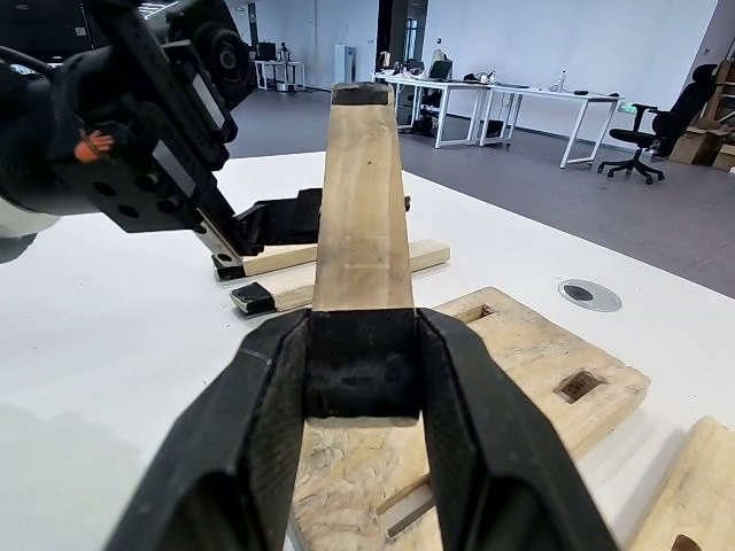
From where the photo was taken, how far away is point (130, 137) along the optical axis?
0.389ft

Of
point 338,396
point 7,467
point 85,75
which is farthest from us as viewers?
point 7,467

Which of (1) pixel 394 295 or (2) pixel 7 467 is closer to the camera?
(1) pixel 394 295

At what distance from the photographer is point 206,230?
0.158 m

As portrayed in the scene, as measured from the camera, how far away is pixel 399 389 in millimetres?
88

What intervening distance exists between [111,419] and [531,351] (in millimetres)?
273

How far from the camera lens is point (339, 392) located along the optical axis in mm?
88

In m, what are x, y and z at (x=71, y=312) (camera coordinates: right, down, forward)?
(-0.247, 0.015, 0.292)

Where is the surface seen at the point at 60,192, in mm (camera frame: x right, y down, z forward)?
(-123, -41, 139)

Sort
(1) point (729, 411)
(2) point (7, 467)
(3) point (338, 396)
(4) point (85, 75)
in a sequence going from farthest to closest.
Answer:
1. (1) point (729, 411)
2. (2) point (7, 467)
3. (4) point (85, 75)
4. (3) point (338, 396)

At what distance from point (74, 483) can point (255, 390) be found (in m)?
0.187

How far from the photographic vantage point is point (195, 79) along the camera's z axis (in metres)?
0.152

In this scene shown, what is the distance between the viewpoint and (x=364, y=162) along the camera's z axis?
0.452 ft

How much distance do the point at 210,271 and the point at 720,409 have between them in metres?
0.437

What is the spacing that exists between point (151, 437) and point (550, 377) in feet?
0.807

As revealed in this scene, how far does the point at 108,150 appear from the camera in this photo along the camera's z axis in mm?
119

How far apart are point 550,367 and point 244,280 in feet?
0.910

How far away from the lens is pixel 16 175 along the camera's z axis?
5.24 inches

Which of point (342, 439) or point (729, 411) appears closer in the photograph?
point (342, 439)

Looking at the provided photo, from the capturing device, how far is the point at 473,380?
0.067 meters

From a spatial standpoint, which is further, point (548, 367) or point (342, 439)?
point (548, 367)

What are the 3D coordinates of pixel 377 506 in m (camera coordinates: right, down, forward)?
(0.005, 0.095, 0.156)

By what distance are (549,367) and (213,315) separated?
0.866 ft
